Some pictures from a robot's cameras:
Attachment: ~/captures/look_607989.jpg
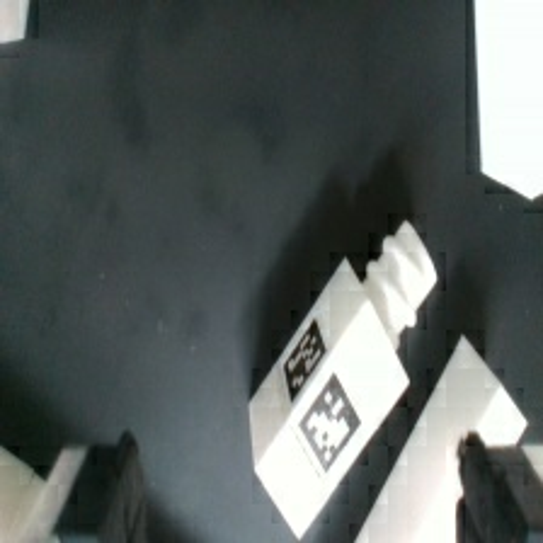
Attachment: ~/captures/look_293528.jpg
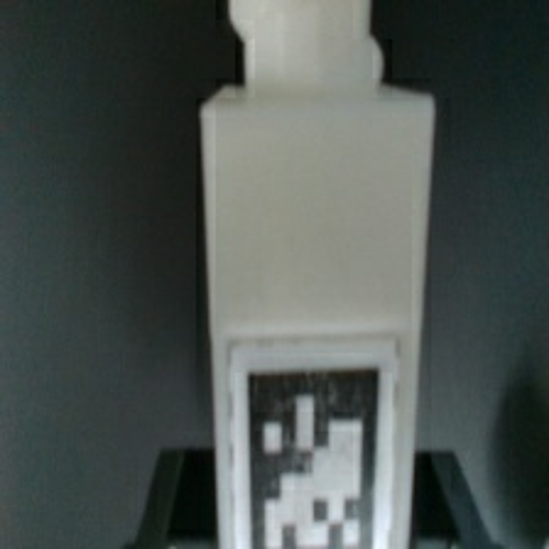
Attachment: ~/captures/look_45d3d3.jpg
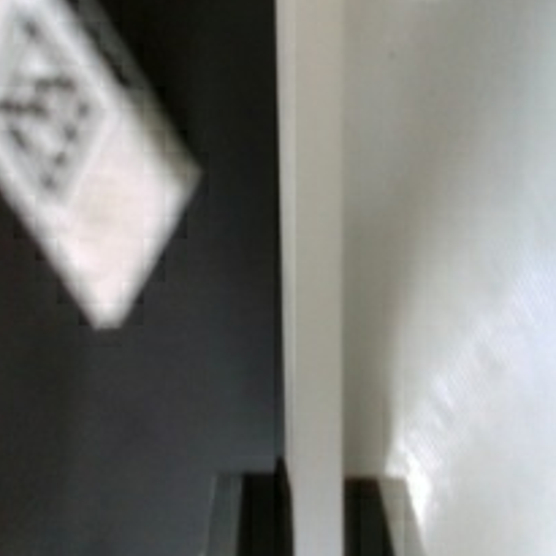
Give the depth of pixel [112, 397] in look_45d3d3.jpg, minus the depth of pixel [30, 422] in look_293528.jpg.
2.4 centimeters

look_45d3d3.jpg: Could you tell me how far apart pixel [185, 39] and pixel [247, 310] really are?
about 5.3 centimeters

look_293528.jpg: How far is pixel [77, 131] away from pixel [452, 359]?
about 12.4 centimeters

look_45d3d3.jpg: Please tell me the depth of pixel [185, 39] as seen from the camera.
about 13.2 centimeters

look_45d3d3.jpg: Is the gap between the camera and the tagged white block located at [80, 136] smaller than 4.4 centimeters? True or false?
false

